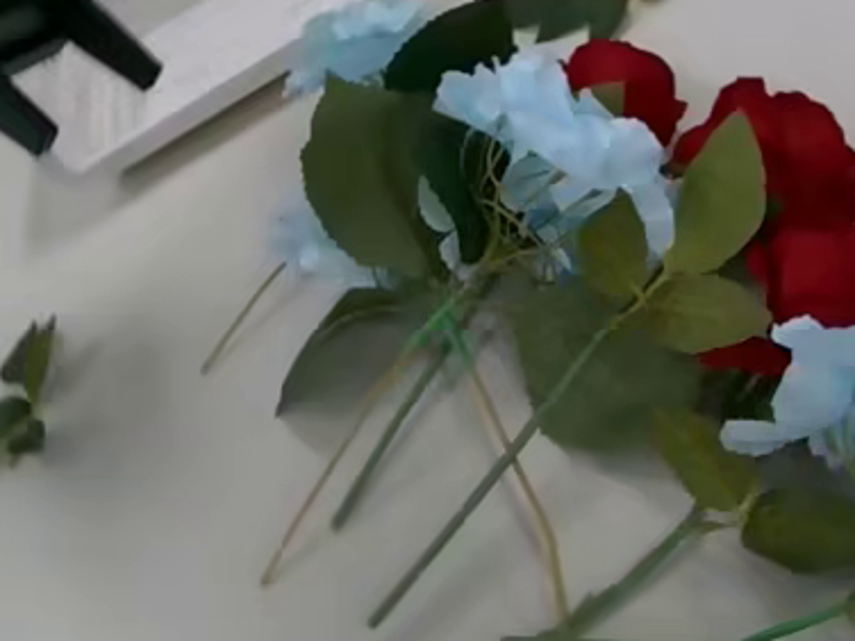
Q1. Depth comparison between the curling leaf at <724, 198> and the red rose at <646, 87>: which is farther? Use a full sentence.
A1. Of the pair the curling leaf at <724, 198> and the red rose at <646, 87>, the one farther out is the red rose.

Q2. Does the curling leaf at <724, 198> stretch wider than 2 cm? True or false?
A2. True

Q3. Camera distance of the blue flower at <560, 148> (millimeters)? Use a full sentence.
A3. The distance from the camera to the blue flower at <560, 148> is 391 mm.

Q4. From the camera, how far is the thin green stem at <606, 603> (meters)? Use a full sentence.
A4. Along the camera's viewing axis, the thin green stem at <606, 603> is 0.369 m out.

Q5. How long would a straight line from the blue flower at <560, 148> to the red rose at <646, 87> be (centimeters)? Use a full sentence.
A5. Between the blue flower at <560, 148> and the red rose at <646, 87>, the distance is 11.3 cm.

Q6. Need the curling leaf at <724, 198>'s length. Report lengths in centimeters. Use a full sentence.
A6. The real-world length of the curling leaf at <724, 198> comes to approximately 7.1 cm.

